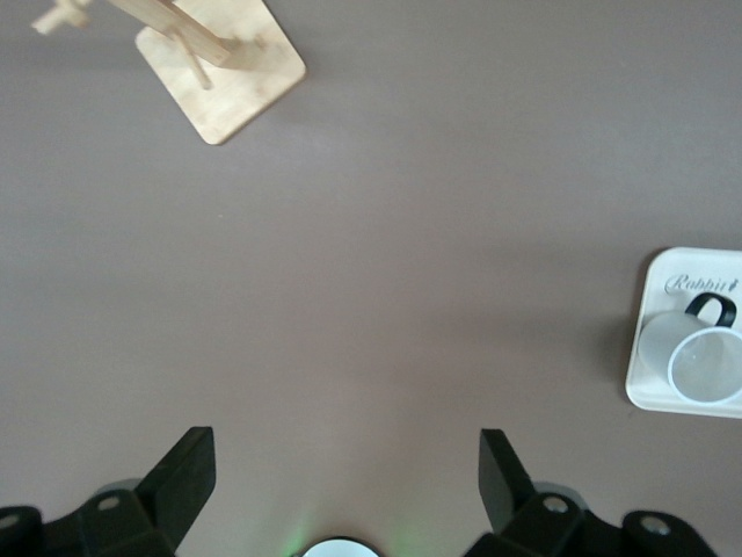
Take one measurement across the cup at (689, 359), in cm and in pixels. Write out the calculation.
Real size ≈ 12.1 cm
Edges: (689, 304), (689, 400)
Size in the image = 400 - 304 = 96 px
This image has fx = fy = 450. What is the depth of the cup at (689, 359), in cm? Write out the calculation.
Depth = focal length · real size / size in the image = 450 · 12.1 / 96 = 56.7 cm
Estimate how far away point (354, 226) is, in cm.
59.4
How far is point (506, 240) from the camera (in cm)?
58.1
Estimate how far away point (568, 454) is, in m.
0.64
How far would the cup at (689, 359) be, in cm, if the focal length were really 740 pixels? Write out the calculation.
Depth = focal length · real size / size in the image = 740 · 12.1 / 96 = 93.3 cm
